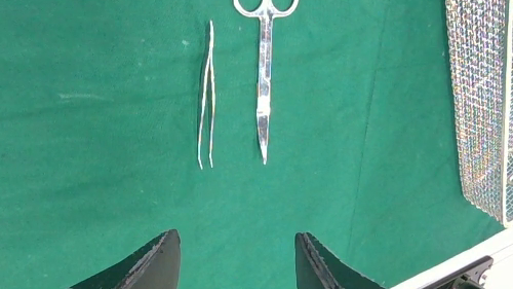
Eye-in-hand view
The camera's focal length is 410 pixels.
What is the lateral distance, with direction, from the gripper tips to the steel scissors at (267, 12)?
Right 0.5 in
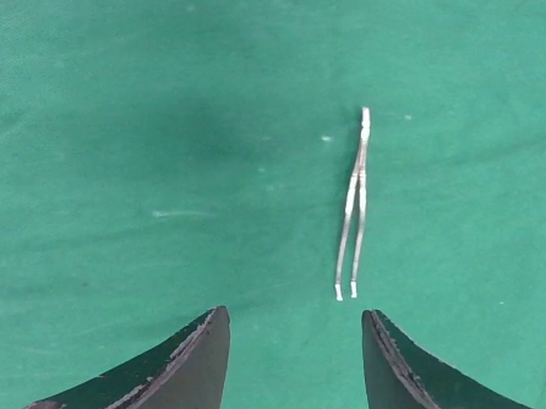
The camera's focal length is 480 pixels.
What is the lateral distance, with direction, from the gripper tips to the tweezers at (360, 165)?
Right 1.0 in
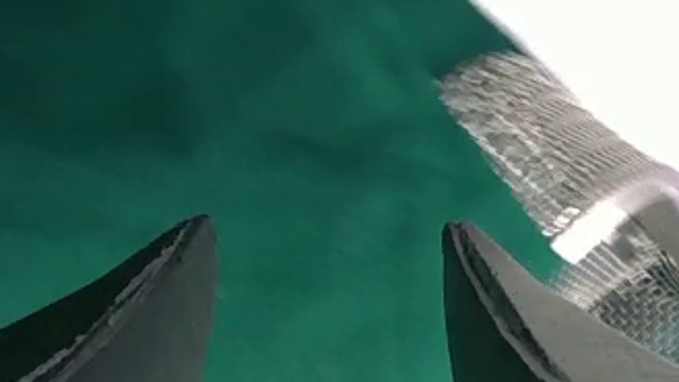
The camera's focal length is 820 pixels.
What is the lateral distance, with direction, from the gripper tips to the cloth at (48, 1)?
Left 2.1 in
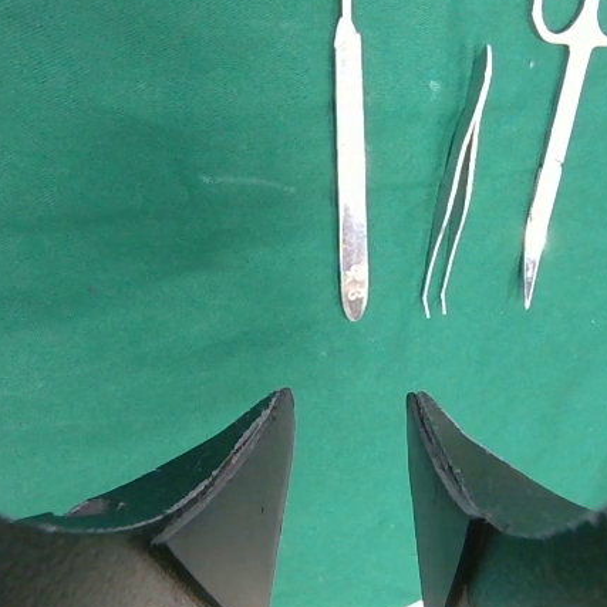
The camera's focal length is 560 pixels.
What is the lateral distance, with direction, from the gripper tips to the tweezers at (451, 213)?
Right 1.4 in
